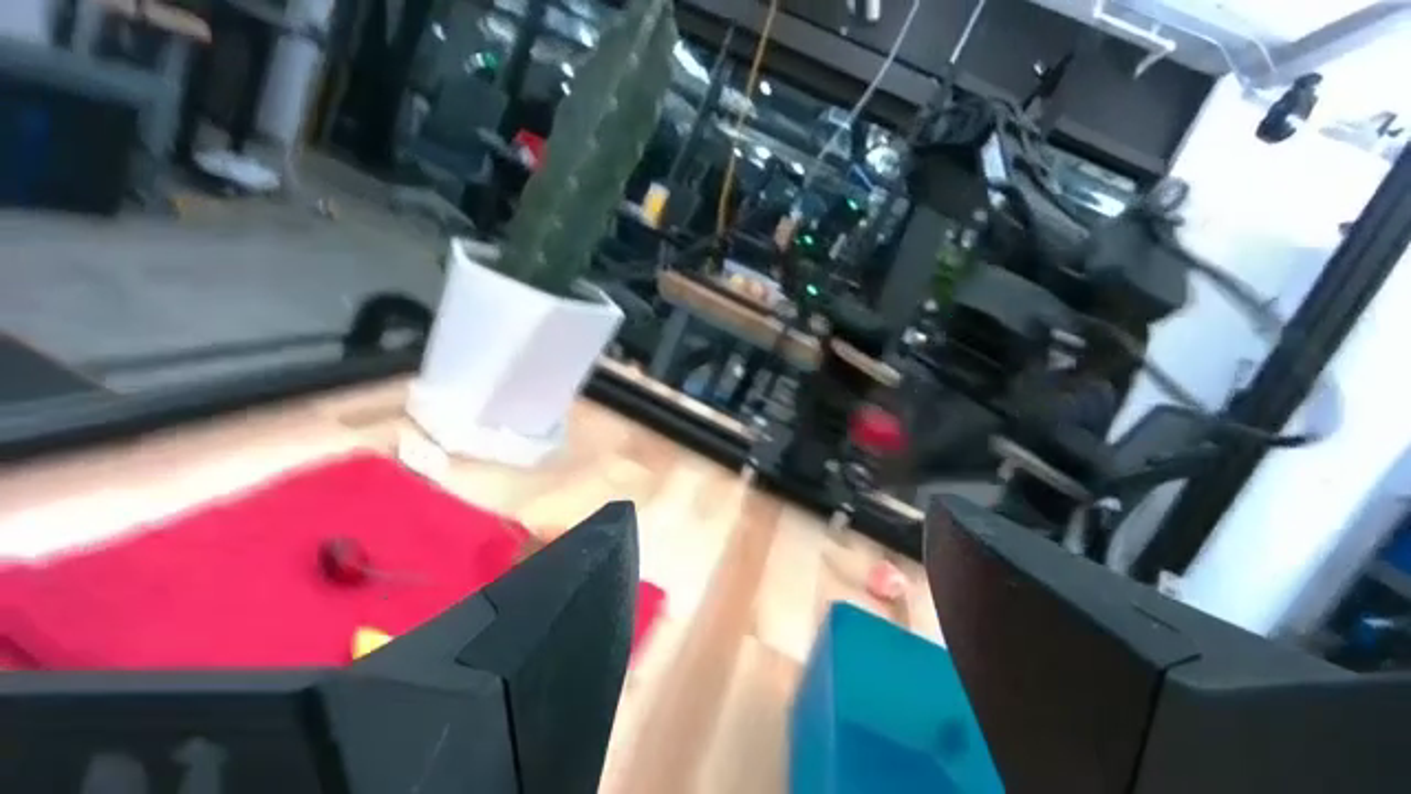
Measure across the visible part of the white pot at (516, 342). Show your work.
Actual size ≈ 11.9 cm
Opposite edges: (430, 333), (577, 392)
Apparent size = √((577 - 430)² + (392 - 333)²) = 158 px
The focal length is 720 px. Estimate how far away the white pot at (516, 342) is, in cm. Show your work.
Distance from the camera = focal length × actual size / apparent size = 720 × 11.9 / 158 = 54.2 cm
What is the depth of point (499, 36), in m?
4.71
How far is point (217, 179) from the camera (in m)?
3.55
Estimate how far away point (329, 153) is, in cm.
497.5
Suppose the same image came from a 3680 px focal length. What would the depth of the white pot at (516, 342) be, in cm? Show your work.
Distance from the camera = focal length × actual size / apparent size = 3680 × 11.9 / 158 = 277.2 cm
